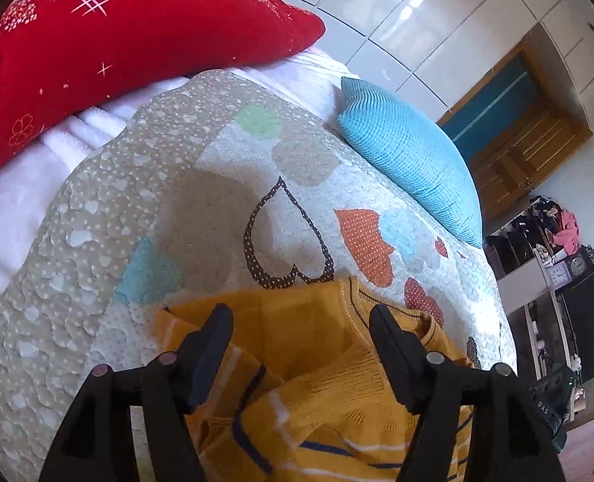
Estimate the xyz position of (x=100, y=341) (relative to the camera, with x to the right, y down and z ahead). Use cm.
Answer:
(-12.6, 6.4, 11.4)

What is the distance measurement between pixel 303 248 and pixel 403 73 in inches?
73.94

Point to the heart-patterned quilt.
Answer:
(206, 197)

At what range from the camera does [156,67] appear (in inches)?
8.41

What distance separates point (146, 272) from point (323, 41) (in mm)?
1900

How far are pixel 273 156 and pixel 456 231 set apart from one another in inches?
16.59

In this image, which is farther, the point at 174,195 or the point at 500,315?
the point at 500,315

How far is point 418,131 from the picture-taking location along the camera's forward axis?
0.39 meters

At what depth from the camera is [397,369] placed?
7.6 cm

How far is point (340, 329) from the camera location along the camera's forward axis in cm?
20.6

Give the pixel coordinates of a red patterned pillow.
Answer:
(100,51)

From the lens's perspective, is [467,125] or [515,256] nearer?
[515,256]

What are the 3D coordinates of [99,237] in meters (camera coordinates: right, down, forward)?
(-0.146, -0.003, 0.143)

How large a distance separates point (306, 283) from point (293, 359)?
0.253 feet

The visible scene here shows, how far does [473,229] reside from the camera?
45.3 cm

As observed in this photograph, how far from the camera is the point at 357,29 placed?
1.24 metres

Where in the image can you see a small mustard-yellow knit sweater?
(316, 380)

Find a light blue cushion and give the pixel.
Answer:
[410,161]

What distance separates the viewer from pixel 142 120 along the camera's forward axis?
210 mm

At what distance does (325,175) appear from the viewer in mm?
326

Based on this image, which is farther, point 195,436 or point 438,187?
point 438,187
